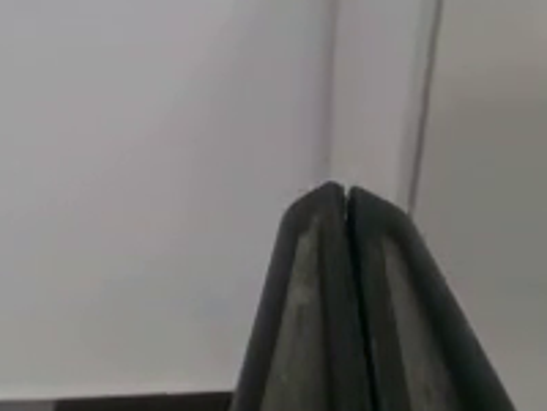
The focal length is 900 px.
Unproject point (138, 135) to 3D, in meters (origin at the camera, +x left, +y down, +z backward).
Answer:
(0.115, -0.059, -0.763)

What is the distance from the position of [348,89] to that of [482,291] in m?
0.183

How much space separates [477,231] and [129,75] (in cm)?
32.8

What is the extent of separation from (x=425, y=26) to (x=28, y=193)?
18.00 inches

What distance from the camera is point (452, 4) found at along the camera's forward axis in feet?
1.445

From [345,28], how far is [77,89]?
22.5cm

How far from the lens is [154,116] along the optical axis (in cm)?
75.3

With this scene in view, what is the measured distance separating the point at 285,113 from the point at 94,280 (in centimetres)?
25.8

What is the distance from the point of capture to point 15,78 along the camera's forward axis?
0.720 metres

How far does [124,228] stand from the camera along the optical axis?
827 mm

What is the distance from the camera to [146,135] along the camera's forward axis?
0.764m

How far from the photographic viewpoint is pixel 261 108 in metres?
0.758

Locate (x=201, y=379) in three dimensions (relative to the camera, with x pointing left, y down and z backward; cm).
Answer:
(7.9, 18.9, -96.6)

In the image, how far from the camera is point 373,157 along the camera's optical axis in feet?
1.883

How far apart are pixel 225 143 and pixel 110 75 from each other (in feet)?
0.377

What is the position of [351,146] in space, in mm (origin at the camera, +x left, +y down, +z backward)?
(-56, -42, -650)

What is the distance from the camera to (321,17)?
2.329ft

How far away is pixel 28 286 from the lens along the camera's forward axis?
33.97 inches
